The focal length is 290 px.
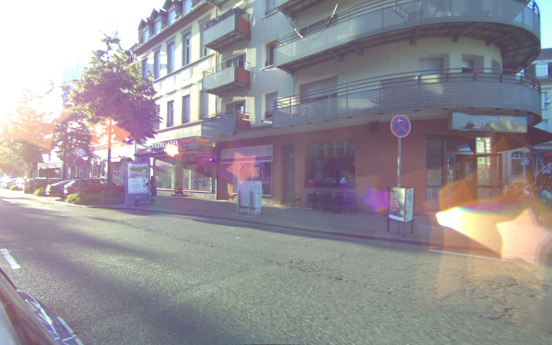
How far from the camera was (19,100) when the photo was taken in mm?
34087

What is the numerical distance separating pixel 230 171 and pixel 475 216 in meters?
12.7

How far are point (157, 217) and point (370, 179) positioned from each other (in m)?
8.95

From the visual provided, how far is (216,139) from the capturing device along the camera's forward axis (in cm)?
1781

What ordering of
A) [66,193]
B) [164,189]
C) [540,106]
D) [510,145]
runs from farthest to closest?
[164,189], [66,193], [510,145], [540,106]

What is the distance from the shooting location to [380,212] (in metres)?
11.7

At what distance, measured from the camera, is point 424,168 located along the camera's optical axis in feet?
36.4

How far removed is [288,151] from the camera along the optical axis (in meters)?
15.3

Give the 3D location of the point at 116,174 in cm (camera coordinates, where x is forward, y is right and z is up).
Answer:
(3078, -1670, -34)

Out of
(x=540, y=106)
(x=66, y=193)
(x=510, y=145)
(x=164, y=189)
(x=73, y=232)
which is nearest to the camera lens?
(x=73, y=232)

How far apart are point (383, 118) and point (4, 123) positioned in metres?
43.9

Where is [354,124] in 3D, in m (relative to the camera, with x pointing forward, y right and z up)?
(12.42, 3.61, 1.99)

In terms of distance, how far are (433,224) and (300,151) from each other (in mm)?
6952

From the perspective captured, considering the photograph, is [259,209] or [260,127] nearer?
[259,209]

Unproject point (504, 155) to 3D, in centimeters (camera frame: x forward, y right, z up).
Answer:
(1096, 890, 60)

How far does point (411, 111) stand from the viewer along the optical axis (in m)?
10.3

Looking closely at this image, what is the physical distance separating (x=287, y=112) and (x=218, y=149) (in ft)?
23.6

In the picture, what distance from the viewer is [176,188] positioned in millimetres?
23036

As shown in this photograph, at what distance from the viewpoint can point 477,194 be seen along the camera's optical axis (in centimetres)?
1169

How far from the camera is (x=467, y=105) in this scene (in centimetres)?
964

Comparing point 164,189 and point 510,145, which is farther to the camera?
point 164,189

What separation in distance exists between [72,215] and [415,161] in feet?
46.9

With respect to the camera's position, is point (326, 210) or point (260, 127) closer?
point (326, 210)
